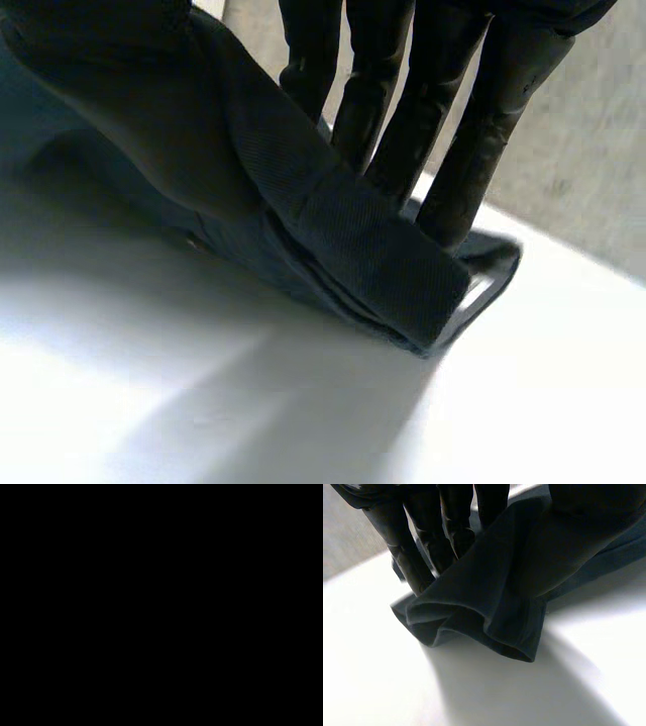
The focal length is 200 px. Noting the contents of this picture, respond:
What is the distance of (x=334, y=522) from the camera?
59.1cm

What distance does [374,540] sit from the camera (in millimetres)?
648

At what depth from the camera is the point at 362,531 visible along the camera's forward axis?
624mm

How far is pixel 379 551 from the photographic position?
66.7 cm

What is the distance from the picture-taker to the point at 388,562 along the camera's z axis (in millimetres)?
589

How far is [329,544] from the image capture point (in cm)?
61.1

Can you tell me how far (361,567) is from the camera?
0.620 m

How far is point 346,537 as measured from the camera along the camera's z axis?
617mm
